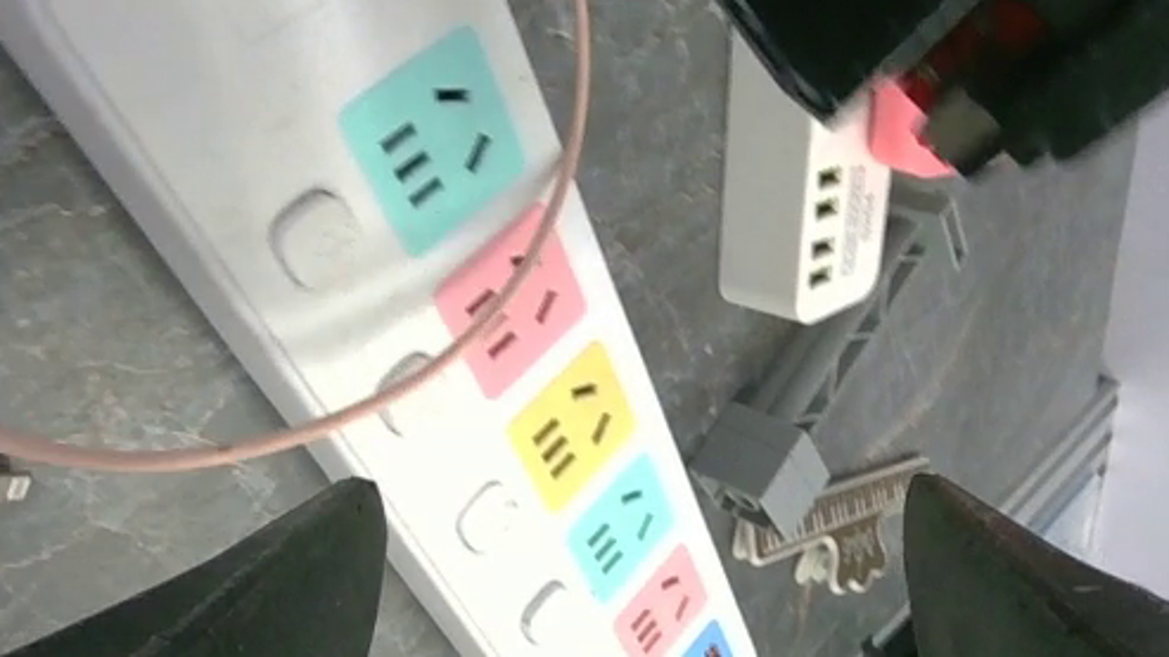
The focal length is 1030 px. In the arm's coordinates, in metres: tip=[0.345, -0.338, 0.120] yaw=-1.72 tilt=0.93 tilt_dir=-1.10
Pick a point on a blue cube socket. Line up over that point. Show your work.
Blue cube socket: at (430, 131)
Spot straight below the gripper: (343, 360)
Gap right in the image ≈ 0.023 m
Gap up in the image ≈ 0.041 m
Image right, in the arm's axes = (cos(yaw), sin(yaw)) = (cos(-1.72), sin(-1.72)) = (-0.149, -0.989)
Image up, in the arm's axes = (-sin(yaw), cos(yaw)) = (0.989, -0.149)
Move = gap right * image right + gap up * image up = 0.023 * (-0.149, -0.989) + 0.041 * (0.989, -0.149) = (0.037, -0.029) m
New position = tip + move = (0.345, -0.338) + (0.037, -0.029) = (0.382, -0.367) m
Length of the move = sqrt(0.037^2 + (-0.029)^2) = 0.047 m
Already lined up (within 0.02 m)? 0.047 >= 0.02, so no
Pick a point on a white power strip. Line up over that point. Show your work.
White power strip: at (807, 174)
Spot straight below the gripper: (343, 360)
Gap right in the image ≈ 0.154 m
Gap up in the image ≈ 0.011 m
Image right, in the arm's axes = (cos(yaw), sin(yaw)) = (cos(-1.72), sin(-1.72)) = (-0.149, -0.989)
Image up, in the arm's axes = (-sin(yaw), cos(yaw)) = (0.989, -0.149)
Move = gap right * image right + gap up * image up = 0.154 * (-0.149, -0.989) + 0.011 * (0.989, -0.149) = (-0.012, -0.154) m
New position = tip + move = (0.345, -0.338) + (-0.012, -0.154) = (0.333, -0.492) m
Length of the move = sqrt((-0.012)^2 + (-0.154)^2) = 0.154 m
Already lined up (within 0.02 m)? 0.154 >= 0.02, so no
